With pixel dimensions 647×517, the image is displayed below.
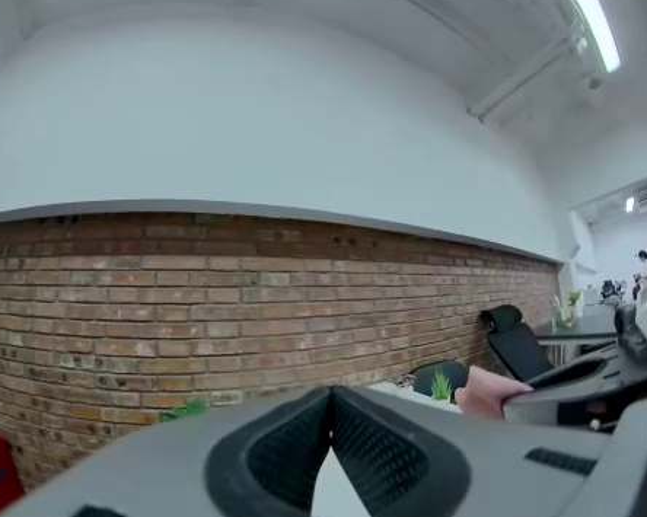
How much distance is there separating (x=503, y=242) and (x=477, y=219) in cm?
33.4

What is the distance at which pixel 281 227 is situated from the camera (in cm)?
86.1

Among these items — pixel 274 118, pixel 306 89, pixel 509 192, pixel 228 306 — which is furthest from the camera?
pixel 509 192

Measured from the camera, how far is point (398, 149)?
105.3cm

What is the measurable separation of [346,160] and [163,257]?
797mm

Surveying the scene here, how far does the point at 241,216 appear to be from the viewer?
816 millimetres

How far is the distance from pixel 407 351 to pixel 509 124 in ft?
10.217

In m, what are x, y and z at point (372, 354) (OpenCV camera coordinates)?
(0.205, 0.402, 0.845)

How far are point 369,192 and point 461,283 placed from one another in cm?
80.9

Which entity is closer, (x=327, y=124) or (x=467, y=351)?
(x=327, y=124)

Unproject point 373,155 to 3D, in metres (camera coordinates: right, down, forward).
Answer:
(0.231, -0.487, 0.966)

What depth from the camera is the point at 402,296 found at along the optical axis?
38.66 inches

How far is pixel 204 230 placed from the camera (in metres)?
0.752

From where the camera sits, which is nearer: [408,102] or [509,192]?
[408,102]

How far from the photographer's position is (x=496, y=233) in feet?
4.071

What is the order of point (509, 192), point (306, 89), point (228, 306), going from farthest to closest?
1. point (509, 192)
2. point (306, 89)
3. point (228, 306)

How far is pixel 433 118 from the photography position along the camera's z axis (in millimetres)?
1330

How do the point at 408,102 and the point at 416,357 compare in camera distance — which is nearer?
the point at 416,357

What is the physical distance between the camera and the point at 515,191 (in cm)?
162.9

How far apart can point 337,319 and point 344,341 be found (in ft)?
0.305

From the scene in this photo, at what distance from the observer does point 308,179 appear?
794 mm

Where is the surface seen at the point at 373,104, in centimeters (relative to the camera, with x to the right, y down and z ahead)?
(27.7, -88.4, 109.9)

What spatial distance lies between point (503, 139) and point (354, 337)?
2869mm
